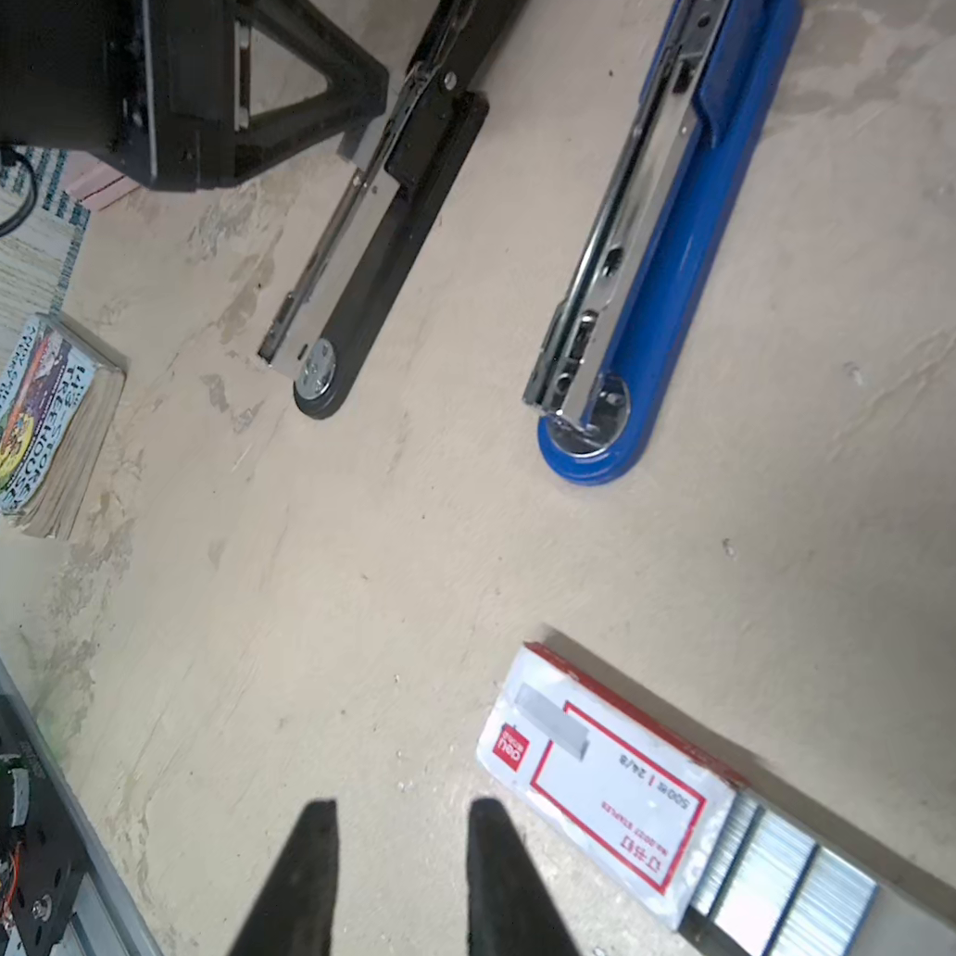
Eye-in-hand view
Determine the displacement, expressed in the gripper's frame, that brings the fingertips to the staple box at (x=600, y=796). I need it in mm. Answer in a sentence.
The TCP reaches the staple box at (x=600, y=796) after a tool-frame translation of 57 mm to the right, 64 mm down and 58 mm forward.

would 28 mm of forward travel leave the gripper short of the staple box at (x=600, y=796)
Yep

